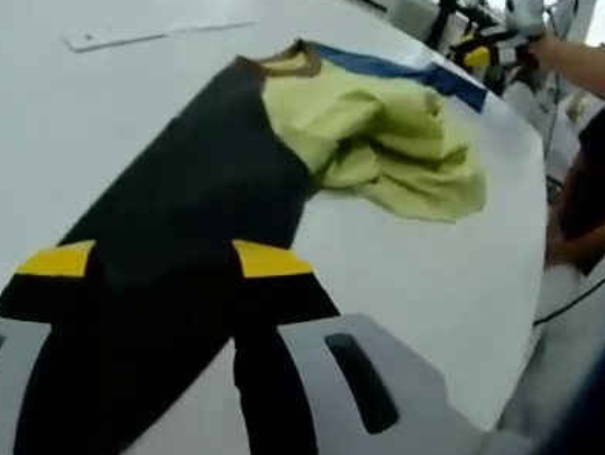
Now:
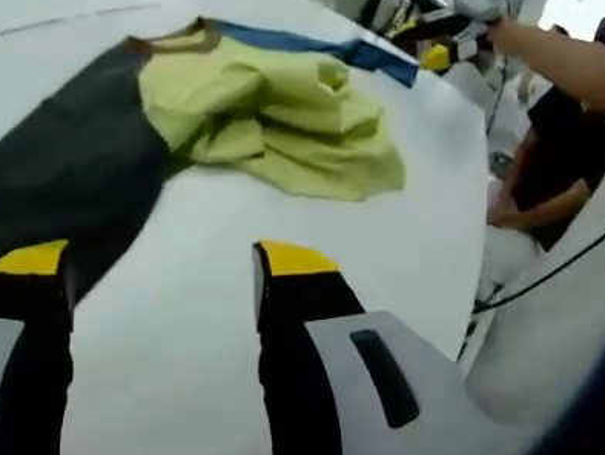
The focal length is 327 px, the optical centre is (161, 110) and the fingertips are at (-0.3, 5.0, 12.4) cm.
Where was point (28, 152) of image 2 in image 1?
[170, 174]
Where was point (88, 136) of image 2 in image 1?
[226, 159]
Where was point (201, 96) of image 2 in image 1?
[326, 122]
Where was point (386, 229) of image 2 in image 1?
[471, 248]
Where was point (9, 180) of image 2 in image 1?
[158, 202]
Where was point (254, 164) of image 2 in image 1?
[371, 188]
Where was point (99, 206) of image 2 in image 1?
[249, 231]
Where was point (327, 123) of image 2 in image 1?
[431, 150]
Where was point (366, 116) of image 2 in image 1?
[459, 143]
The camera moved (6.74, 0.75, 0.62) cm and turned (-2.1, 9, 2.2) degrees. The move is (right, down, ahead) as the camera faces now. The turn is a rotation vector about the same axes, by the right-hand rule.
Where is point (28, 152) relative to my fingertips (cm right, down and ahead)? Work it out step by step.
Same point in image 1: (170, 174)
Lens distortion: too large to triangulate
Depth by eye ≈ 22.4 cm
Right of the camera ≈ -9.8 cm
Down from the camera ≈ 3.1 cm
From the fingertips = (right, down, depth) - fingertips = (-9.8, 3.1, 22.4) - (-0.3, 5.0, 12.4) = (-9.5, -1.9, 10.0) cm
If I closed now, would that point be between the fingertips? no
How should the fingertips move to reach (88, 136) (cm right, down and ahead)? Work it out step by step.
Same point in image 1: (226, 159)
Lens distortion: small
Corrected for the turn = (226, 159) rotated by (2.1, -9, -2.2) degrees = (175, 144)
Disparity in x = 175 - 88 = 87 px
Pixels from centre = 175 - 161 = 14 px
Depth = (focal length · move right - pixels from centre · move ahead) / disparity = (327 · 6.74 - 14 · 0.62) / 87 = (2203.98 - 8.68) / 87 = 2195.3 / 87 = 25.2 cm
Right of the camera ≈ -5.8 cm
Down from the camera ≈ 2.0 cm
From the fingertips = (right, down, depth) - fingertips = (-5.8, 2.0, 25.2) - (-0.3, 5.0, 12.4) = (-5.5, -3.0, 12.8) cm
If I closed now, would that point be between the fingertips? no
